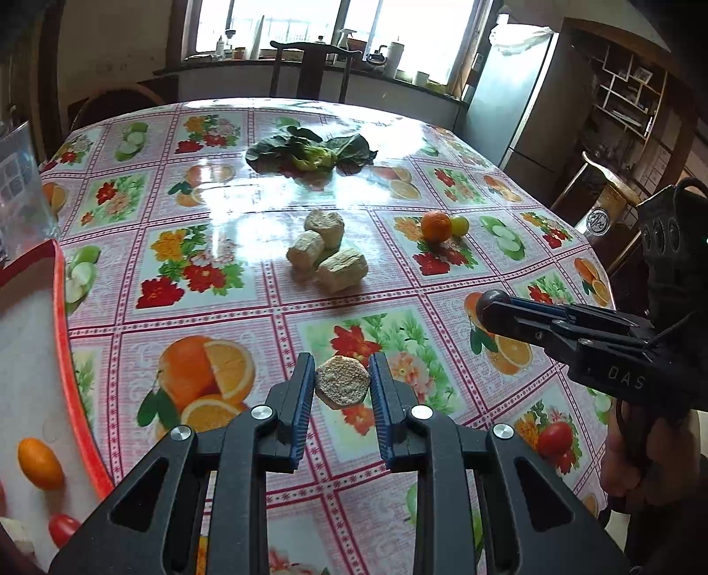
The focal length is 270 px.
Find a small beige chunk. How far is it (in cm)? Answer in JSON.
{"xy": [328, 224], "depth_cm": 22.4}
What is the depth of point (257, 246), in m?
0.23
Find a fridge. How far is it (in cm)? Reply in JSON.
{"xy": [532, 100], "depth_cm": 86.7}
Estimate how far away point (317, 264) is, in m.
0.23
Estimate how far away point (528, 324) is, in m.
0.12
